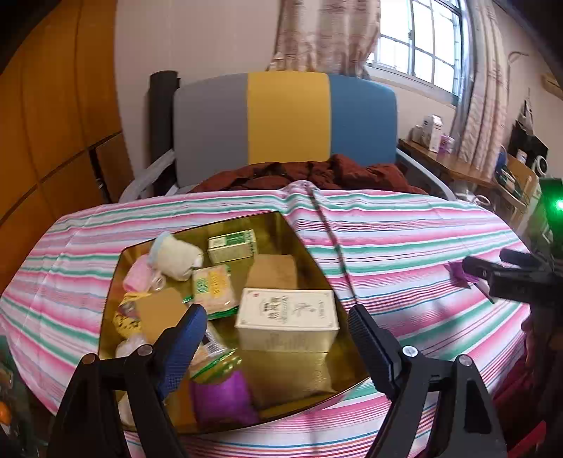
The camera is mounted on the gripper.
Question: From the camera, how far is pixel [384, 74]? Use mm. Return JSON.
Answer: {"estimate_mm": 908}

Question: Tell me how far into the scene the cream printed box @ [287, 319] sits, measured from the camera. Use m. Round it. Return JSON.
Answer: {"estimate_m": 0.20}

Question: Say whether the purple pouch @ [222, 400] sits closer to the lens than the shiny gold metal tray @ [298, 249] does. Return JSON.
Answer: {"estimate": true}

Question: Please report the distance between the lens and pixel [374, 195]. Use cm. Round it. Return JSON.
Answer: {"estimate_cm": 51}

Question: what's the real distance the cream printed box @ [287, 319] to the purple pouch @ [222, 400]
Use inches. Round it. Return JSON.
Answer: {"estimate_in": 4}

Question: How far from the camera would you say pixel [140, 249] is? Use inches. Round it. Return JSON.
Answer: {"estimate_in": 12}

